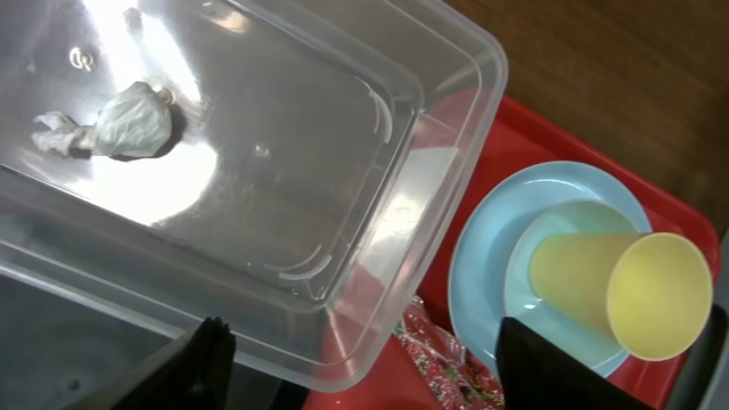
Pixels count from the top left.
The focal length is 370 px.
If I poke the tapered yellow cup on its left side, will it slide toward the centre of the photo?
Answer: no
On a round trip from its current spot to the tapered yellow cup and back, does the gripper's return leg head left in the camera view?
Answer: yes
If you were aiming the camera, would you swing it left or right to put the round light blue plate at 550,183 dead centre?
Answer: right
